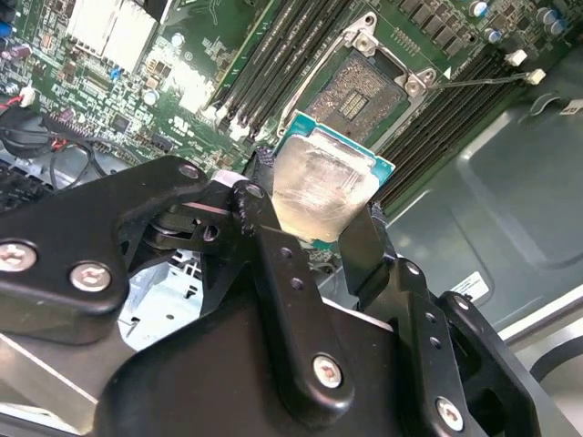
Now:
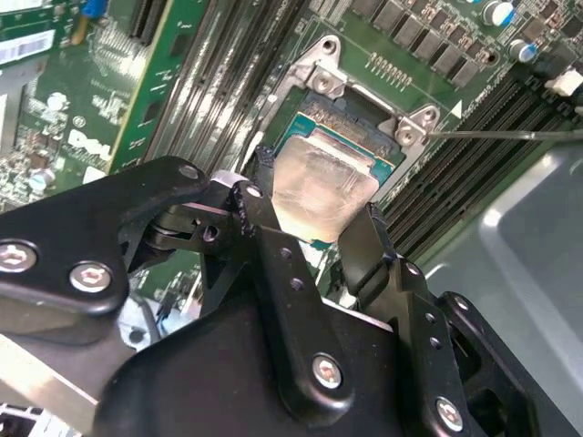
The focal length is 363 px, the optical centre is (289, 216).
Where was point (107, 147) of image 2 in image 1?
[203, 78]
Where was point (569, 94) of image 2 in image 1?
[518, 64]
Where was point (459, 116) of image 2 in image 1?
[448, 77]
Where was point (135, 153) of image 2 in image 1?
[231, 80]
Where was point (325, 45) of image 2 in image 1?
[367, 19]
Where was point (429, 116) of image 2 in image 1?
[428, 76]
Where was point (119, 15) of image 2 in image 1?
out of view
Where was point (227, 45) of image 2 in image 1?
[303, 12]
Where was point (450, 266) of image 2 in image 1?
[434, 191]
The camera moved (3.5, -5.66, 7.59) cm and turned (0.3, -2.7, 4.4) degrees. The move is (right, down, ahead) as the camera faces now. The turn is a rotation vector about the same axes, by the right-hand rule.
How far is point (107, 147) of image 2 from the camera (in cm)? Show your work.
Match in image 1: (203, 78)
Lens distortion: small
With the camera's turn undone = (203, 78) rotated by (-0.3, 2.7, -4.4) degrees = (211, 88)
Shift in x = 211 - 107 = 104 px
Pixels from centre = 211 - 289 = -78 px
Depth = (focal length * move right - pixels from centre * move ahead) / shift = (363 * 3.5 - (-78) * 7.59) / 104 = (1270.5 - (-592.02)) / 104 = 1862.52 / 104 = 17.9 cm
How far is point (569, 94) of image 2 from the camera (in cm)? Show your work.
Match in image 1: (518, 64)
Lens distortion: small
With the camera's turn undone = (518, 64) rotated by (-0.3, 2.7, -4.4) degrees = (529, 43)
Shift in y = 43 - 94 = -51 px
Pixels from centre = 43 - 216 = -173 px
Depth = (focal length * move down - pixels from centre * move ahead) / shift = (363 * (-5.66) - (-173) * 7.59) / (-51) = (-2054.58 - (-1313.07)) / (-51) = -741.51 / (-51) = 14.5 cm
